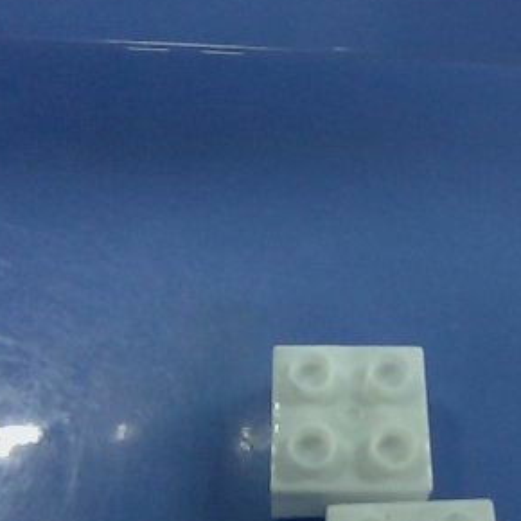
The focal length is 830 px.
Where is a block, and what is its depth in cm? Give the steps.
Location: (351, 423)
Opposite edges: (273, 431), (428, 431)
Size in the image = 428 − 273 = 155 px
Physical size ≈ 3.1 cm
Depth = focal length × physical size / size in the image = 830 × 3.1 / 155 = 16.6 cm
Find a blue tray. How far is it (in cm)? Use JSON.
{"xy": [105, 157], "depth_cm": 21.8}
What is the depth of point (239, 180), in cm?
21.7
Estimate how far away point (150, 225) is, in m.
0.209
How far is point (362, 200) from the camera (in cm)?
21.7
